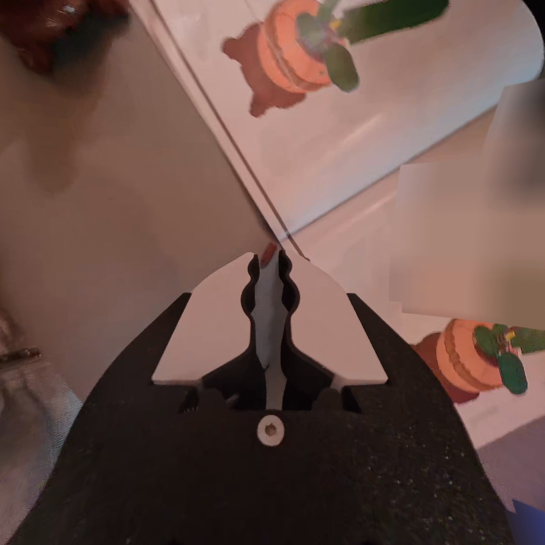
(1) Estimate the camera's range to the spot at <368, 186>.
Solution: 14.6 centimeters
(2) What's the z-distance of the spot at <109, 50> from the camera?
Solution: 14.4 centimeters
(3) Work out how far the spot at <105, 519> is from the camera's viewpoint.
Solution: 3.8 centimeters
